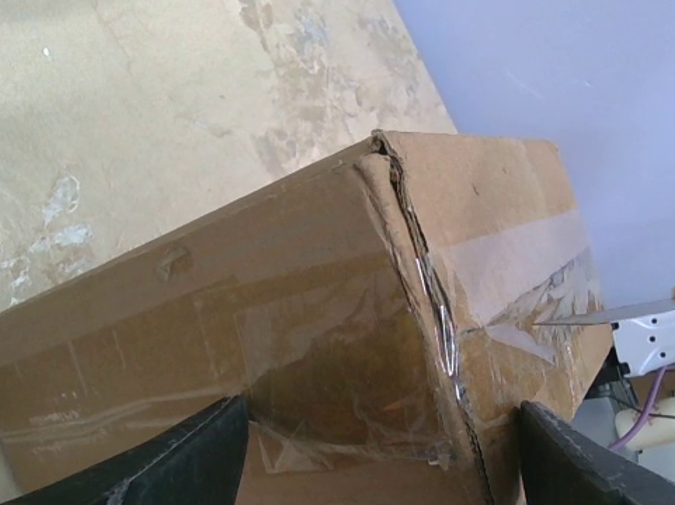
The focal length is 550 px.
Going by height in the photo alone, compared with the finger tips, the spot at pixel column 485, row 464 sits lower.
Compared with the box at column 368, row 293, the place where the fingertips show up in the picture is lower.
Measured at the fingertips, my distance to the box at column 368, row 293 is 0.046 m.
